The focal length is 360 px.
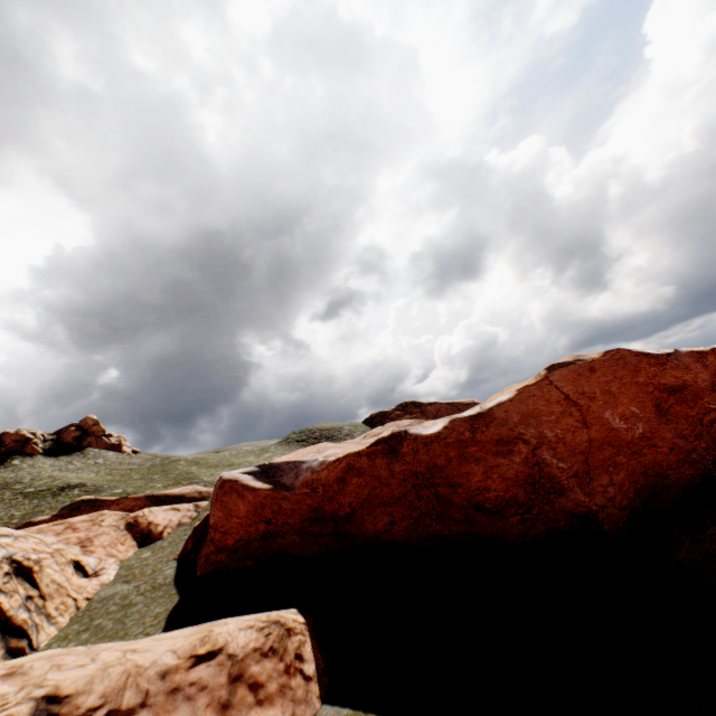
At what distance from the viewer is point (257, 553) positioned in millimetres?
21062

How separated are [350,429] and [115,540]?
42.2 metres

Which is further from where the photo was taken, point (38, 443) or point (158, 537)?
point (38, 443)

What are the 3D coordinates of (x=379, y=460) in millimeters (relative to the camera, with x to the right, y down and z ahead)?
(1162, 5451, 19062)

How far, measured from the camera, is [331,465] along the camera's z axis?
19.1 meters

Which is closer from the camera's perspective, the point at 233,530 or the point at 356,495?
the point at 356,495

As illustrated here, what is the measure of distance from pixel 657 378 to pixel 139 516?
37.1m

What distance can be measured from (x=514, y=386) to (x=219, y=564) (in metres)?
21.1

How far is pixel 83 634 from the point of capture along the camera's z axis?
16.9 meters

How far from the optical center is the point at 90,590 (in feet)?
68.6

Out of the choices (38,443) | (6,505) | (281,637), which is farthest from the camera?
(38,443)

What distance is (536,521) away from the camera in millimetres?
17812

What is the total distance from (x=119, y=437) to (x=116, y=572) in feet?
186

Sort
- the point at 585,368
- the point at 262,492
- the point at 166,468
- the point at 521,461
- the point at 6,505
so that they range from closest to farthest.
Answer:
the point at 521,461 → the point at 585,368 → the point at 262,492 → the point at 6,505 → the point at 166,468

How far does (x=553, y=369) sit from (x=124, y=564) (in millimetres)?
30030

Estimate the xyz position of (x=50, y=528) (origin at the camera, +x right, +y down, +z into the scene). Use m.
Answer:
(-22.72, 12.62, 26.48)

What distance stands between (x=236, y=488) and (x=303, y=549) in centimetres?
536

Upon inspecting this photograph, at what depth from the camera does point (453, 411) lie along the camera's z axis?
212ft

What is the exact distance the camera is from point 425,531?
19688 millimetres

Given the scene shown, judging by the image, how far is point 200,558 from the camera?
2181 cm

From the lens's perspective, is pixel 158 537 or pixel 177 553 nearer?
pixel 177 553

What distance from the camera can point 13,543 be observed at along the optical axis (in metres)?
19.1

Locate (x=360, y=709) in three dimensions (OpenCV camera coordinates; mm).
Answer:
(83, 10419, 10602)
